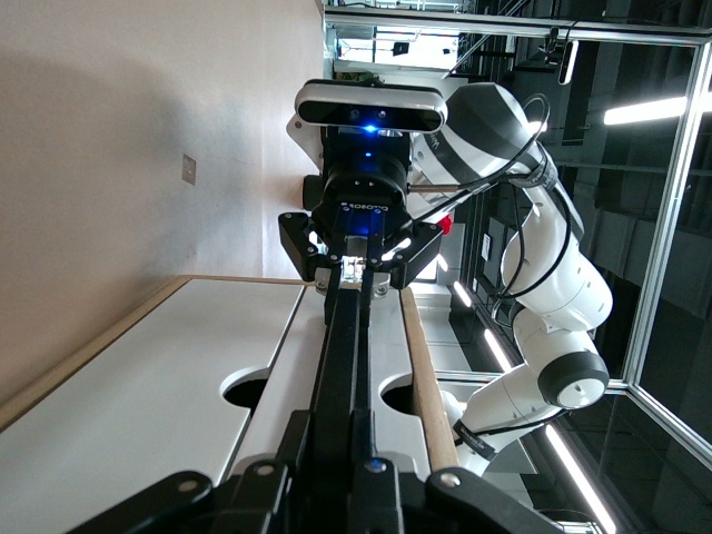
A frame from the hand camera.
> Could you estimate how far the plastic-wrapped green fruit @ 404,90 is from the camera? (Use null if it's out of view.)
null
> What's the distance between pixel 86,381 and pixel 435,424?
approx. 17.9 cm
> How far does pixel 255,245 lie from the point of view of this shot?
approx. 64.4 cm
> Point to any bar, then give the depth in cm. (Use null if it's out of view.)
347,345, 19.4 cm
